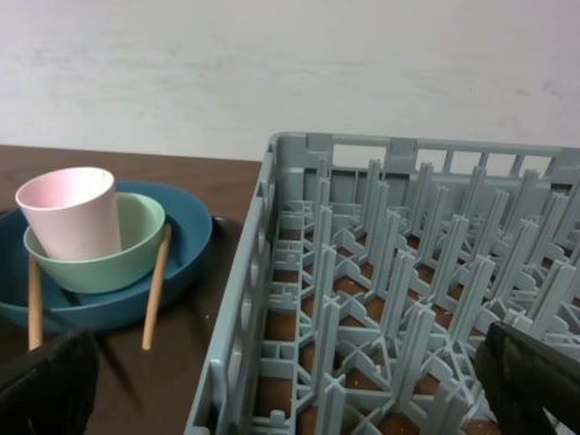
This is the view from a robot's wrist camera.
Looking through the camera, the spot at 248,395 is about 23.8 cm away.
From the viewpoint of this photo, the spot at 302,280 is 36.0 cm away.
Comparing the spot at 546,192 and the spot at 399,412, the smaller distance from the camera belongs to the spot at 399,412.
The spot at 261,146 is at a depth of 61.2 cm.
From the lens, the spot at 82,52 is about 55.2 cm away.
Relative to the camera, the spot at 195,221 sits at a depth of 37.9 cm.
